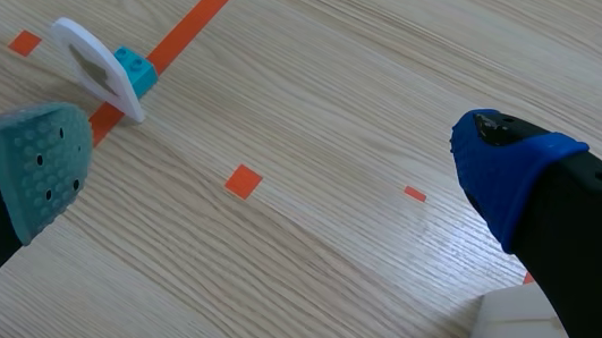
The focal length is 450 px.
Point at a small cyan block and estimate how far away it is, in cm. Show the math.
Position in the image: (142, 75)
Opposite edges: (127, 49), (149, 88)
Size in pixels = √((149 - 127)² + (88 - 49)²) = 45 px
True size ≈ 3.3 cm
Depth = focal length · true size / size in pixels = 450 · 3.3 / 45 = 33.0 cm
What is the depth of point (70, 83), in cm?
33.8
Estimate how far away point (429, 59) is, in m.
0.362
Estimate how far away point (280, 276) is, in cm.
28.3
